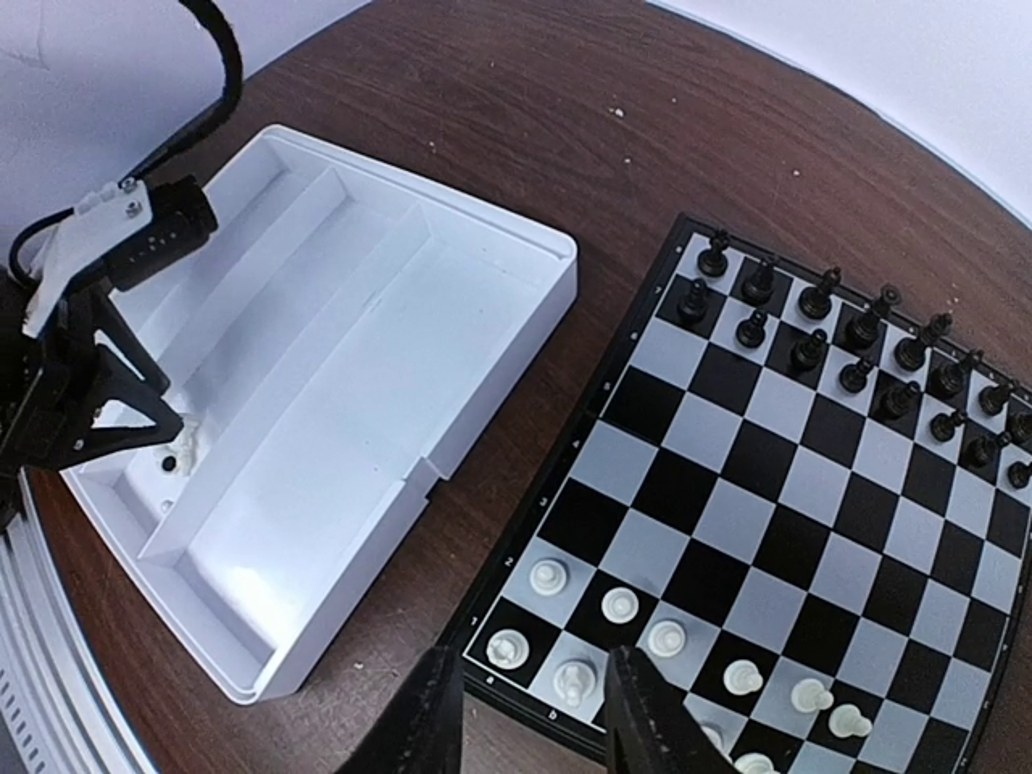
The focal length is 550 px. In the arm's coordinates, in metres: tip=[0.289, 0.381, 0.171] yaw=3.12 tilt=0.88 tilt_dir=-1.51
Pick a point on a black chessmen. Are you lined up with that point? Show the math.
Black chessmen: pixel (815, 299)
Where the gripper would land, going straight down: (564, 653)
Offset right in the image ~ 0.143 m
Offset up in the image ~ 0.165 m
Image right, in the arm's axes = (cos(yaw), sin(yaw)) = (cos(3.12), sin(3.12)) = (-1.000, 0.022)
Image up, in the arm's axes = (-sin(yaw), cos(yaw)) = (-0.022, -1.000)
Move = offset right * image right + offset up * image up = 0.143 * (-1.000, 0.022) + 0.165 * (-0.022, -1.000) = (-0.147, -0.162) m
New position = tip + move = (0.289, 0.381) + (-0.147, -0.162) = (0.142, 0.219) m
Length of the move = sqrt((-0.147)**2 + (-0.162)**2) = 0.219 m
Lined up (within 0.02 m)? 0.219 >= 0.02, so no
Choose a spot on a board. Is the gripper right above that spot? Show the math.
Board: pixel (829, 544)
Where the gripper would land, going straight down: (564, 653)
Offset right in the image ~ 0.127 m
Offset up in the image ~ 0.039 m
Image right, in the arm's axes = (cos(yaw), sin(yaw)) = (cos(3.12), sin(3.12)) = (-1.000, 0.022)
Image up, in the arm's axes = (-sin(yaw), cos(yaw)) = (-0.022, -1.000)
Move = offset right * image right + offset up * image up = 0.127 * (-1.000, 0.022) + 0.039 * (-0.022, -1.000) = (-0.128, -0.036) m
New position = tip + move = (0.289, 0.381) + (-0.128, -0.036) = (0.161, 0.345) m
Length of the move = sqrt((-0.128)**2 + (-0.036)**2) = 0.133 m
Lined up (within 0.02 m)? 0.133 >= 0.02, so no
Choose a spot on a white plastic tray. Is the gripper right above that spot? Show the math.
White plastic tray: pixel (363, 310)
Where the gripper would land, going straight down: (564, 653)
Offset right in the image ~ -0.111 m
Offset up in the image ~ 0.187 m
Image right, in the arm's axes = (cos(yaw), sin(yaw)) = (cos(3.12), sin(3.12)) = (-1.000, 0.022)
Image up, in the arm's axes = (-sin(yaw), cos(yaw)) = (-0.022, -1.000)
Move = offset right * image right + offset up * image up = -0.111 * (-1.000, 0.022) + 0.187 * (-0.022, -1.000) = (0.107, -0.189) m
New position = tip + move = (0.289, 0.381) + (0.107, -0.189) = (0.396, 0.192) m
Length of the move = sqrt(0.107**2 + (-0.189)**2) = 0.217 m
Lined up (within 0.02 m)? 0.217 >= 0.02, so no
